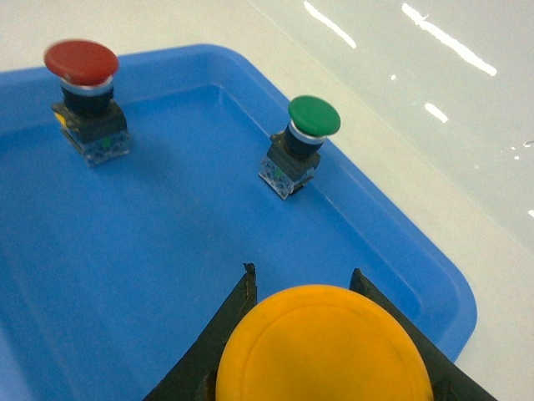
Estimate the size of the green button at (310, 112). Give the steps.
True span ≈ 3.8 cm
Edge pixels: (295, 97), (332, 135)
Apparent span = √((332 - 295)² + (135 - 97)²) = 53 px
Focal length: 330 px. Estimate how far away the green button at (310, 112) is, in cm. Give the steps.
Distance = focal length × true span / apparent span = 330 × 3.8 / 53 = 23.7 cm
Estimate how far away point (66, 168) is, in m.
0.23
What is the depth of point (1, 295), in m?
0.17
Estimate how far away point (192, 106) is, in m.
0.31
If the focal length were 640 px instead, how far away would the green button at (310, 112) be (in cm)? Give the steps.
Distance = focal length × true span / apparent span = 640 × 3.8 / 53 = 45.9 cm
